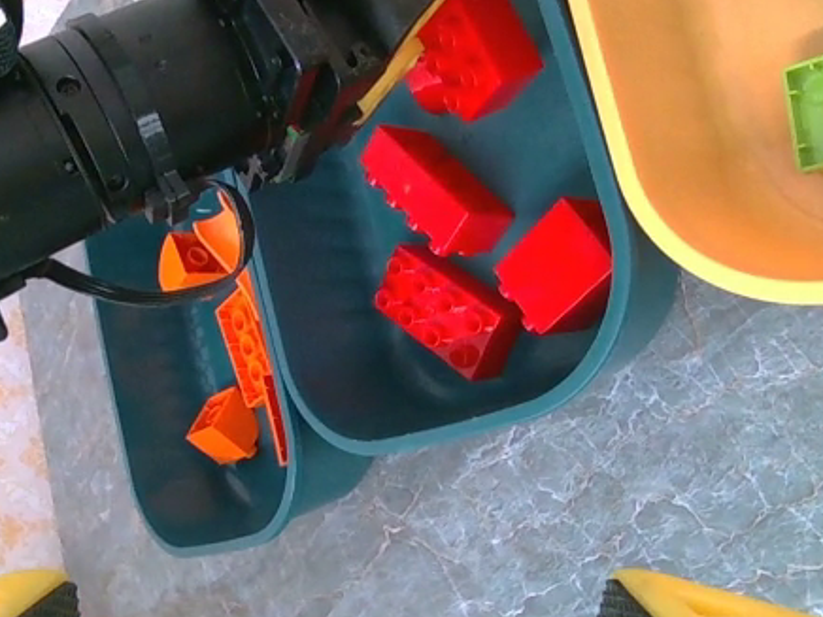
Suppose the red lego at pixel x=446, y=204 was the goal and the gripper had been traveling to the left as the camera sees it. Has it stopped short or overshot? Overshot.
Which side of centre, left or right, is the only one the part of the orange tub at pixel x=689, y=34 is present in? Right.
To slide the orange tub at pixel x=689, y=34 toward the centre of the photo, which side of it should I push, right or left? Right.
